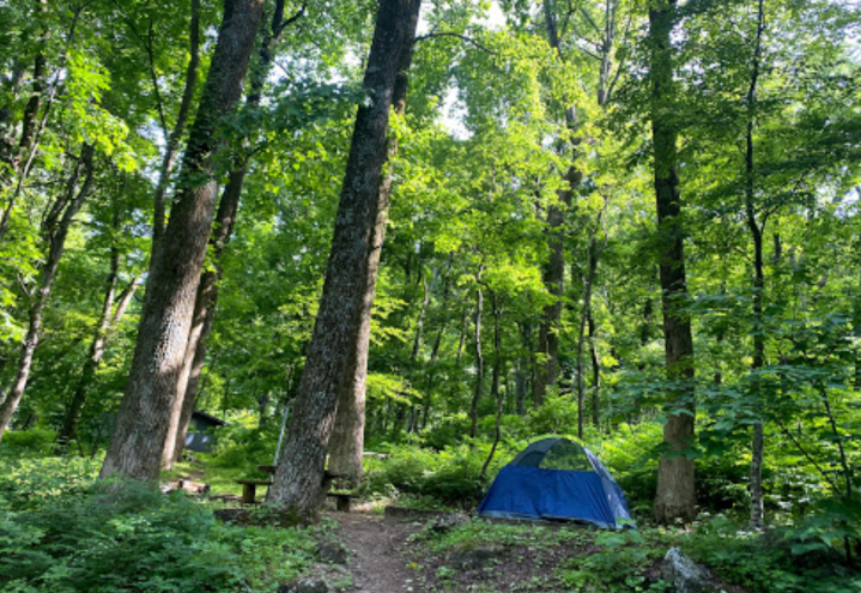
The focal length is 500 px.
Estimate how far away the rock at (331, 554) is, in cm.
517.4
